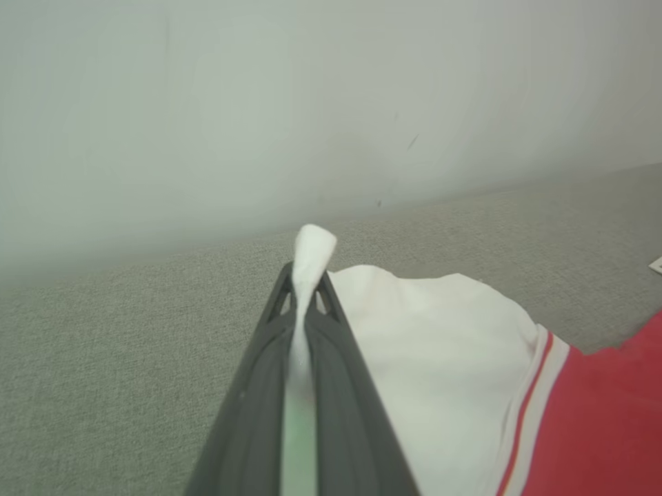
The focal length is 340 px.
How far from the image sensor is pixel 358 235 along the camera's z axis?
0.31 m

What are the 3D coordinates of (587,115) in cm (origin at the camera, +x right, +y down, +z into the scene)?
(38.3, -19.9, 52.8)

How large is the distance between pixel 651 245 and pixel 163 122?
0.49 metres

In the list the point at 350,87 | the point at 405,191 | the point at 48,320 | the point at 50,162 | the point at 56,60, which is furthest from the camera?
the point at 405,191

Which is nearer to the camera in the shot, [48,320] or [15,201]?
[48,320]

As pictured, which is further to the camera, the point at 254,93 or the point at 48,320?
the point at 254,93

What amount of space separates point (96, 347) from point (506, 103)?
522 millimetres

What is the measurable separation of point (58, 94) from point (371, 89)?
301mm

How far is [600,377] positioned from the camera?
21.3 centimetres

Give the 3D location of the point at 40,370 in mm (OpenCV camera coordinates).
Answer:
(-172, 73, 174)

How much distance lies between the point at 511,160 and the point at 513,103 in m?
0.09

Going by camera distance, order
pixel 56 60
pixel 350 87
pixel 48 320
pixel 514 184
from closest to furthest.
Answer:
pixel 48 320
pixel 56 60
pixel 350 87
pixel 514 184

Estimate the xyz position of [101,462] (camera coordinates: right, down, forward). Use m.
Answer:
(-0.111, 0.104, 0.142)

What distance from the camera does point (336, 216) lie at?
1.529 feet

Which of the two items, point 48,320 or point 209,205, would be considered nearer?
point 48,320

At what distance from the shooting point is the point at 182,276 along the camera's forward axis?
0.824ft

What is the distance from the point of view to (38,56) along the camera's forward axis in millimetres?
242

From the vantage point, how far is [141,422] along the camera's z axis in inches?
6.25

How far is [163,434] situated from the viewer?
156 mm

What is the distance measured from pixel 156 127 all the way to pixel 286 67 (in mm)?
139

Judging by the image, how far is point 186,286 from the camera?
24.1 centimetres

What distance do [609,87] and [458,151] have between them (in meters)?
0.25

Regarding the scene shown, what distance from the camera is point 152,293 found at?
23.2cm
